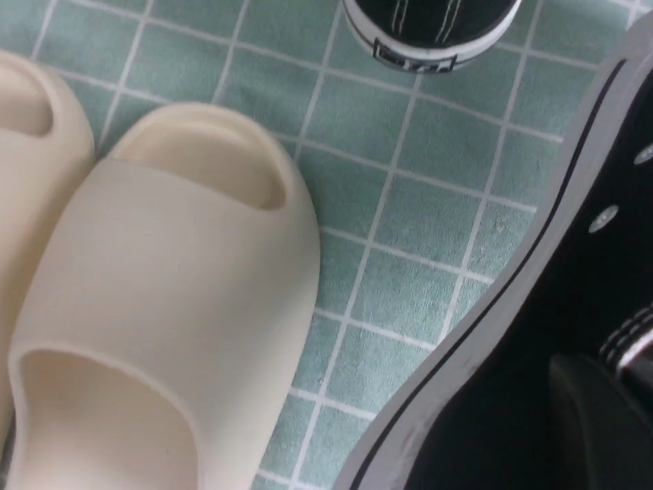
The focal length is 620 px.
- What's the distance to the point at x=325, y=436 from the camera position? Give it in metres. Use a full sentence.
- The z-distance from the camera to the point at x=325, y=436 is 0.298m.
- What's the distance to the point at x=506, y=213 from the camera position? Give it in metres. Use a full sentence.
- The z-distance from the camera to the point at x=506, y=213 is 0.310m.
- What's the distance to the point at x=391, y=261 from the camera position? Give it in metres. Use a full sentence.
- The z-distance from the camera to the point at x=391, y=261 is 0.308m.
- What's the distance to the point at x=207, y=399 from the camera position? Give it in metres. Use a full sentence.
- The z-distance from the camera to the point at x=207, y=399 is 0.238m.
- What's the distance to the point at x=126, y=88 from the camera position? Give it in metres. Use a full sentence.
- The z-distance from the camera to the point at x=126, y=88 is 0.318m.
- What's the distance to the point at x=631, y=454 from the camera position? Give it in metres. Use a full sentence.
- The z-distance from the camera to the point at x=631, y=454 is 0.078m.
